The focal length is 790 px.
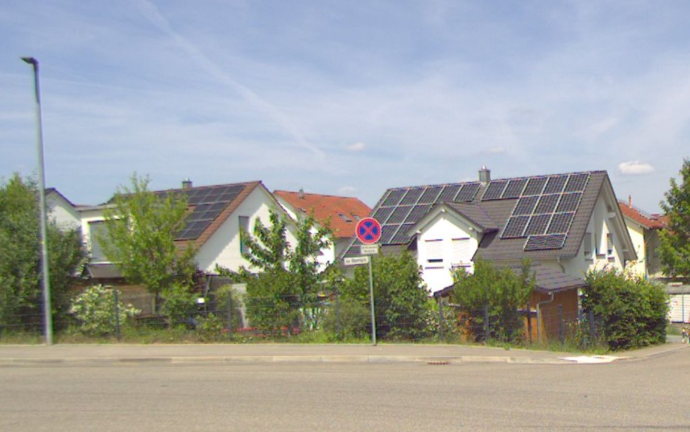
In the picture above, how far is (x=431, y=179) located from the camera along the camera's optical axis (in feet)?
140

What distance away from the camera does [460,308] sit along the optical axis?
73.9 ft

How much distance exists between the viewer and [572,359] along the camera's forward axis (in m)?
16.2

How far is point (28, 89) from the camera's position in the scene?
63.1 feet

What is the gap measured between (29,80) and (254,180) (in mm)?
29295

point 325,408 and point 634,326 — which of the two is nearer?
point 325,408

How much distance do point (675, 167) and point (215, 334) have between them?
1690 inches

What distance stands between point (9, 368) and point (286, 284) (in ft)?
22.5

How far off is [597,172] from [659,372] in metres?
25.3

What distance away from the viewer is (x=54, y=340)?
19.0m

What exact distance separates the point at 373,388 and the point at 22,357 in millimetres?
8381

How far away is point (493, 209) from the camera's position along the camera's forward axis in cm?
3781

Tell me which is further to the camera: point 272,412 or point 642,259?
point 642,259

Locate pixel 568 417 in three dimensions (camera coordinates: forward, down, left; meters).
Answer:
(8.95, 2.27, -2.63)

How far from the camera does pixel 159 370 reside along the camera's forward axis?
1458 centimetres

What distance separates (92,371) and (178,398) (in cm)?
401

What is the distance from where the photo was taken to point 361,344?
18127 millimetres

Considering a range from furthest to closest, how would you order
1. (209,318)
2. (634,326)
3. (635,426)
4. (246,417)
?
(634,326) > (209,318) > (246,417) > (635,426)

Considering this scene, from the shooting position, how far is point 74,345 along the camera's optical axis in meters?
18.0

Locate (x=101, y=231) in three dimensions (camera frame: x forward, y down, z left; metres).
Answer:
(23.14, 0.46, 6.40)

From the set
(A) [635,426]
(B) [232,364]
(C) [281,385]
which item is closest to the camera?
(A) [635,426]

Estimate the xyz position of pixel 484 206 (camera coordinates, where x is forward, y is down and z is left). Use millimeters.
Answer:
(38386, -477, -6807)
